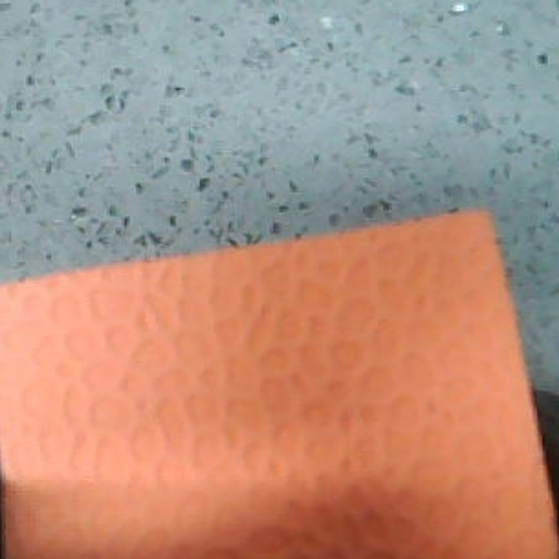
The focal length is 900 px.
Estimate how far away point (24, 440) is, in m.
0.094
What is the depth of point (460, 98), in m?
0.177
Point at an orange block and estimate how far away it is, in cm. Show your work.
Pixel: (277, 510)
Edge pixels: (4, 500), (542, 469)
Span in the image = √((542 − 4)² + (500 − 469)²) = 539 px
True span ≈ 5.6 cm
Depth = focal length × true span ÷ span in the image = 900 × 5.6 ÷ 539 = 9.4 cm
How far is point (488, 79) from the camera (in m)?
0.179
